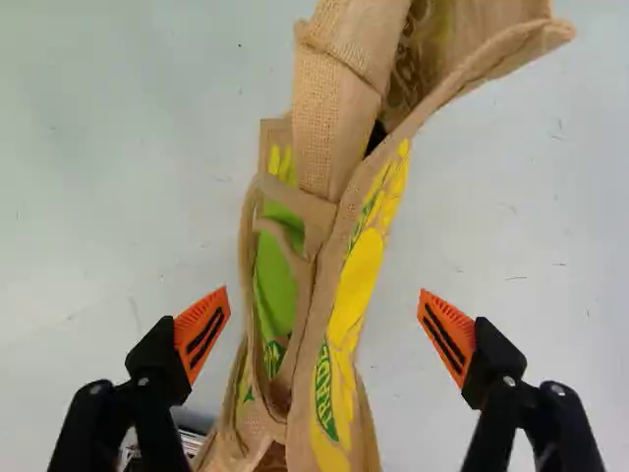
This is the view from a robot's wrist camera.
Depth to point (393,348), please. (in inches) 19.3
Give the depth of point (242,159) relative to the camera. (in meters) 0.379
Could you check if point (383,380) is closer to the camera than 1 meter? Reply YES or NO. YES
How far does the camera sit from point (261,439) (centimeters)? 16.7
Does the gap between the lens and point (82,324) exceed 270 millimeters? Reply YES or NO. YES
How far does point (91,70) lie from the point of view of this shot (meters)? 0.337
